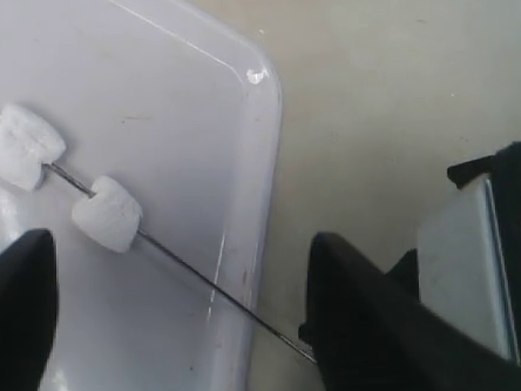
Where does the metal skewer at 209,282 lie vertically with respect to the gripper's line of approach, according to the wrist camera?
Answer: down by 8.6 centimetres
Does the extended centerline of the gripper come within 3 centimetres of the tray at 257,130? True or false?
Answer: false
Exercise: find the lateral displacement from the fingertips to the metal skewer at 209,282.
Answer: right by 1.2 centimetres
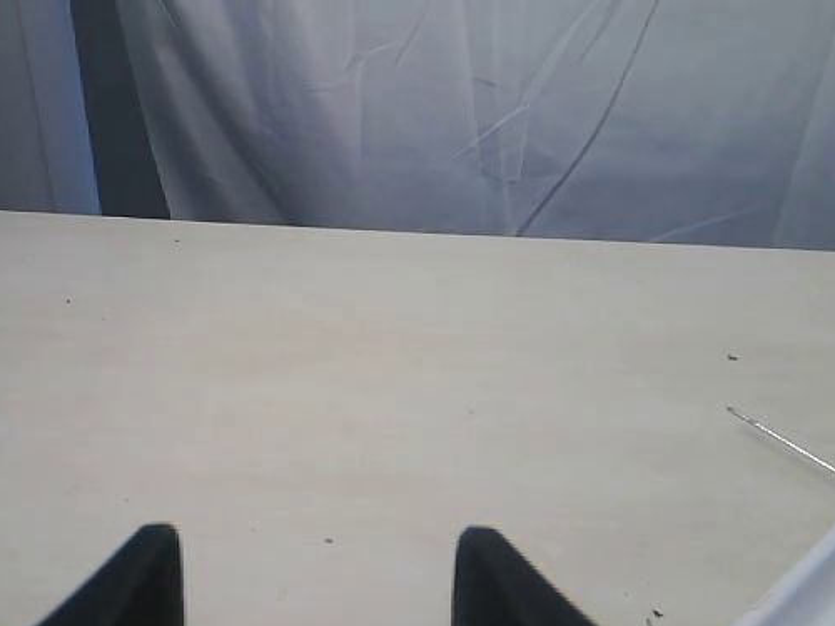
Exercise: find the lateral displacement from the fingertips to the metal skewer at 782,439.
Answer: right by 24.2 centimetres
